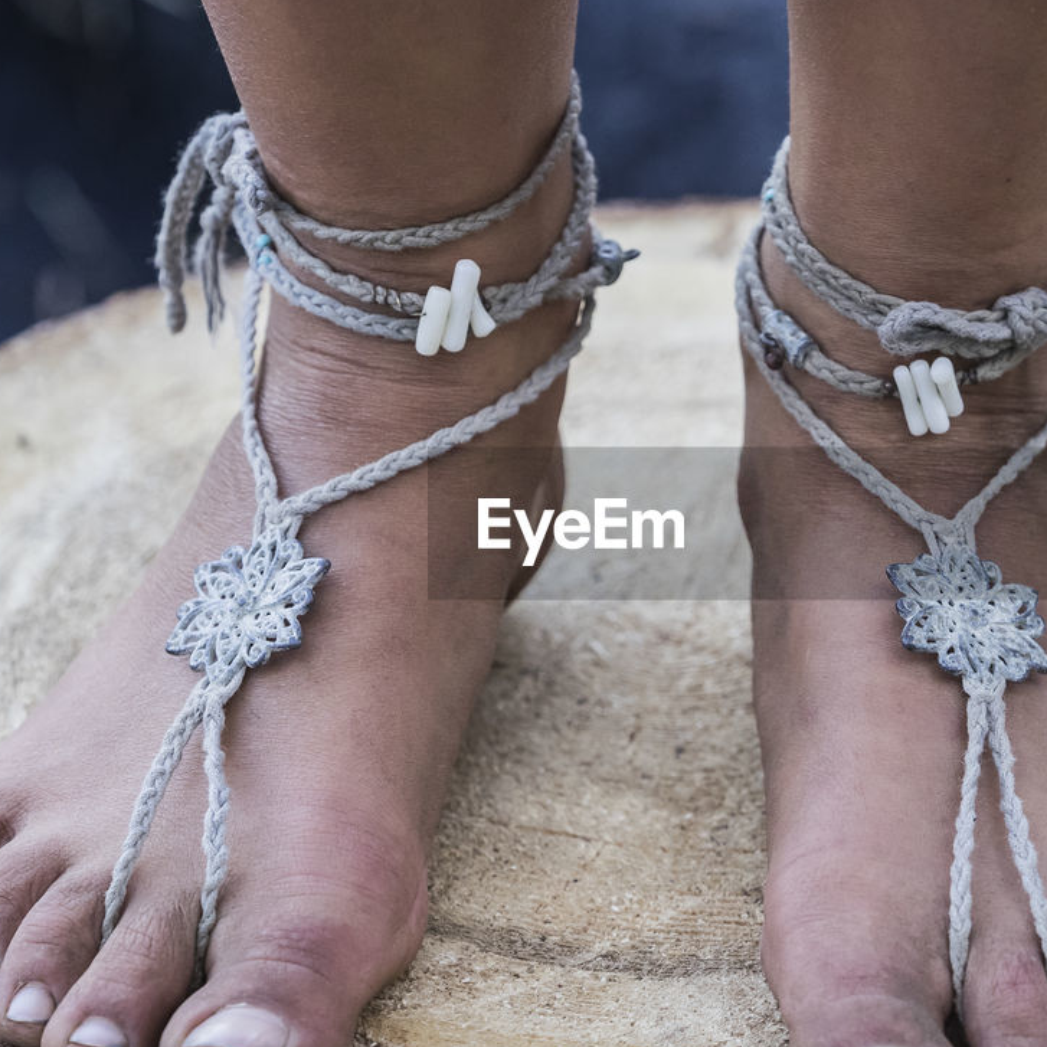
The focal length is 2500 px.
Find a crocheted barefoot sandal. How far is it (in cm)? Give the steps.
Position in the image: (428, 320)
Endpoints: (104, 932), (576, 85)
Apparent size = sqrt((576 - 104)**2 + (932 - 85)**2) = 970 px
Real size ~ 17.5 cm
Distance = focal length * real size / apparent size = 2500 * 17.5 / 970 = 45.1 cm
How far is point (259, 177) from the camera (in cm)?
44.3
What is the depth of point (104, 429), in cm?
58.1
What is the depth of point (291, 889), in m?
0.409
